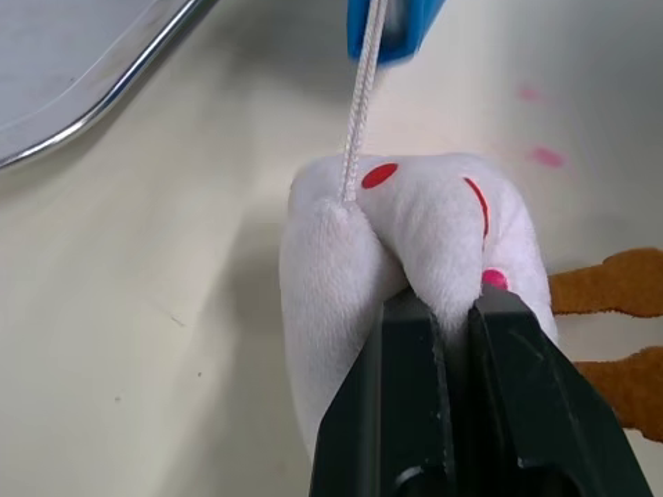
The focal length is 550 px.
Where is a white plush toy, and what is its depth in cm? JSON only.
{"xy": [414, 238], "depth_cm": 8.8}
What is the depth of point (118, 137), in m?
0.156
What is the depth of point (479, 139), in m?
0.163
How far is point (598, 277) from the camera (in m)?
0.126
